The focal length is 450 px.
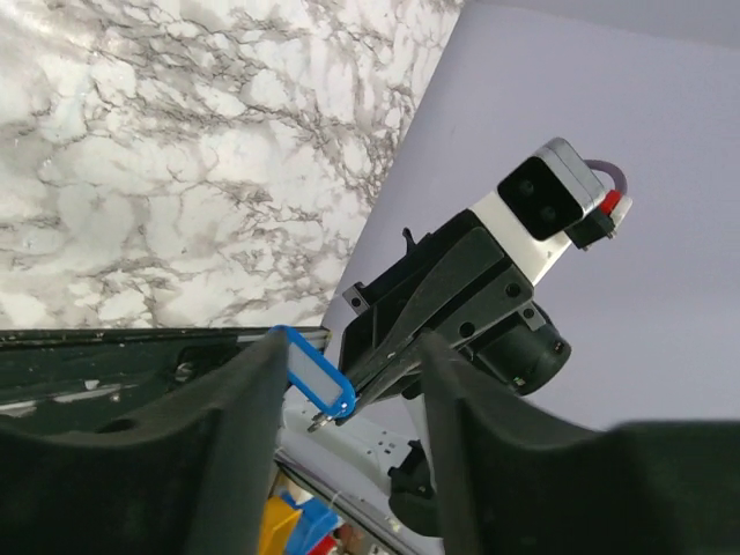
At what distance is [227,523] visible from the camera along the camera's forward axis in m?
0.085

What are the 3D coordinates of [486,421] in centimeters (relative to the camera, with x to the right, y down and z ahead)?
(1.9, 2.3, 7.5)

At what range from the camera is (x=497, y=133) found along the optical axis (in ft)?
2.867

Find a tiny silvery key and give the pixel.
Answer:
[315,422]

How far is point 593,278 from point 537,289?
0.096m

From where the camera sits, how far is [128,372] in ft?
1.885

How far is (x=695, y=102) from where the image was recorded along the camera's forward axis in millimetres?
741

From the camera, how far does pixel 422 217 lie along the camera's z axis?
0.926 metres

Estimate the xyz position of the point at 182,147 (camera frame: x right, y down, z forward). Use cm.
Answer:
(-21.2, -15.0, 49.9)

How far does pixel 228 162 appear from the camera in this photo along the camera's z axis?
56.3cm

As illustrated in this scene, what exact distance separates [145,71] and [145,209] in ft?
0.467

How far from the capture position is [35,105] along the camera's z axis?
0.368 meters

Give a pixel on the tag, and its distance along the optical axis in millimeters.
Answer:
(318, 376), 191 millimeters

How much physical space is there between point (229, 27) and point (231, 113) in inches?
3.61

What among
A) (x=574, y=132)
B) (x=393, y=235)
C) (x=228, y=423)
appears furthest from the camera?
(x=393, y=235)

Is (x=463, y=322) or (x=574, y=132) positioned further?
(x=574, y=132)

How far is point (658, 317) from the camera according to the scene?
74.5 centimetres

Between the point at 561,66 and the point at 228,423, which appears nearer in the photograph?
the point at 228,423

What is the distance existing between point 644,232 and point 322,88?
579 millimetres
